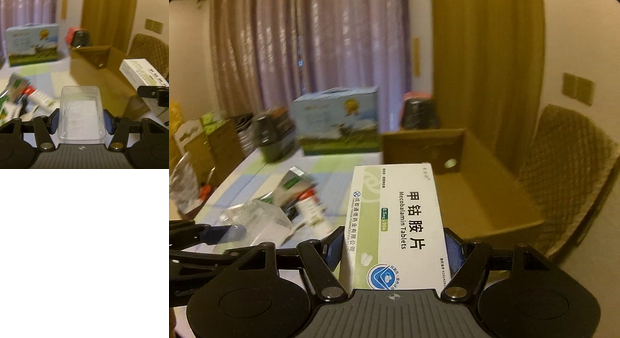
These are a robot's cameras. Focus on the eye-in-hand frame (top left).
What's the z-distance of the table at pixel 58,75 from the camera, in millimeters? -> Around 546 mm
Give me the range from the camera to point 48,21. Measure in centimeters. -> Around 129.8 cm
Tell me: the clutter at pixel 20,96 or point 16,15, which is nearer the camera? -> The clutter at pixel 20,96
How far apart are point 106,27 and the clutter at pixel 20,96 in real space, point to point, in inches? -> Around 30.6 in
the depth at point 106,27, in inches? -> Around 33.3 in
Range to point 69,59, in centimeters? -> Around 69.3 cm
